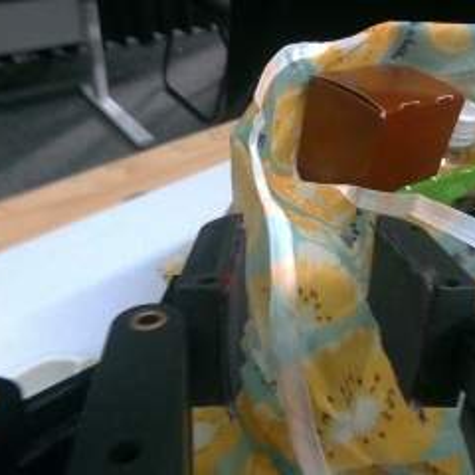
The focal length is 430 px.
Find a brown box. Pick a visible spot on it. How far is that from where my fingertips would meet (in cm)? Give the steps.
Where the fingertips would meet: at (307, 246), depth ≈ 11.2 cm
Brown box: at (380, 123), depth ≈ 17.0 cm
Forward = object depth - fingertip depth = 17.0 - 11.2 = 5.8 cm
Right of the fingertips ≈ 3.4 cm
Down from the fingertips ≈ -4.7 cm
Straight-line distance = √(forward² + right² + down²) = √(5.8² + 3.4² + (-4.7)²) = 8.2 cm
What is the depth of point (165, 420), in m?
0.050
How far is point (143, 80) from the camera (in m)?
1.913
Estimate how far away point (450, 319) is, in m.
0.074
